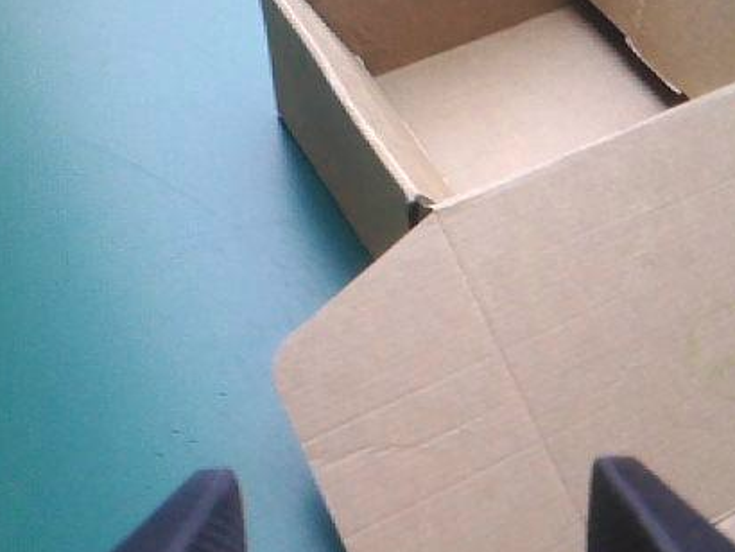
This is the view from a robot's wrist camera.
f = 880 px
If I'm looking through this camera, how far away is pixel x=248, y=246? Roughly is fine.
Answer: About 49 cm
i need the depth for pixel x=115, y=264
Roughly is fine.
Answer: About 49 cm
How far does pixel x=144, y=402 lie from the point of view of this shot? Roughly is fine.
Answer: About 44 cm
What distance is pixel x=147, y=212 from the camera at? Roughly is fine.
Answer: About 51 cm
Camera distance of pixel x=300, y=228? Roughly is fine.
Answer: About 50 cm
